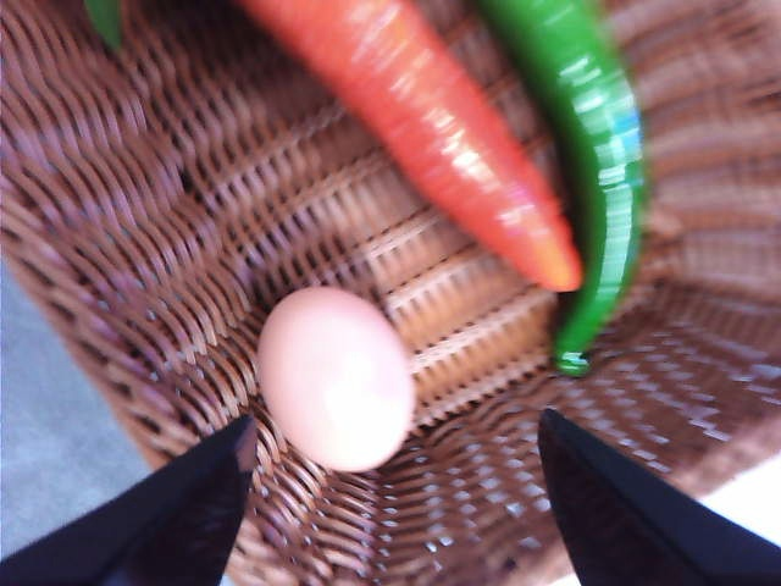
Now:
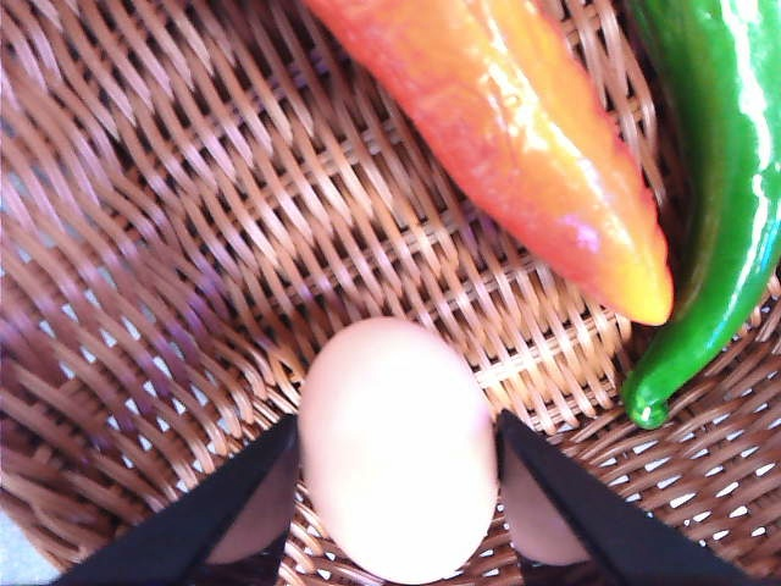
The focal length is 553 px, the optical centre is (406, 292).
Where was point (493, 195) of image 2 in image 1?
[444, 192]
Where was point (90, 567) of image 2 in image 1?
on the gripper
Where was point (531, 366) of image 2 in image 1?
[485, 335]
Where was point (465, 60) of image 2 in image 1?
[418, 102]
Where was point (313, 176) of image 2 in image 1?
[318, 195]
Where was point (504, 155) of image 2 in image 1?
[448, 163]
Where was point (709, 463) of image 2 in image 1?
[624, 398]
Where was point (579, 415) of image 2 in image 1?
[525, 374]
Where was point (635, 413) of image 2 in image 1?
[564, 364]
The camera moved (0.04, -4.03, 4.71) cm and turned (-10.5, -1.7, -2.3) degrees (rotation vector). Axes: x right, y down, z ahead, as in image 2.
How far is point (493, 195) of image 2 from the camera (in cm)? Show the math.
Same point in image 1: (444, 192)
Lens distortion: small
With the camera's turn undone = (444, 192) rotated by (10.5, 1.7, 2.3) degrees = (469, 84)
Parallax in y = 84 - 195 = -111 px
Pixels from centre = 84 - 292 = -208 px
Depth = (focal length · move down - pixels from centre · move ahead) / parallax = (553 · (-4.03) - (-208) · 4.71) / (-111) = (-2228.59 - (-979.68)) / (-111) = -1248.91 / (-111) = 11.3 cm
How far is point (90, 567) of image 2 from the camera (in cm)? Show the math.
Same point in image 1: it moves with the camera, so can't triangulate
Depth ≈ 6.9 cm
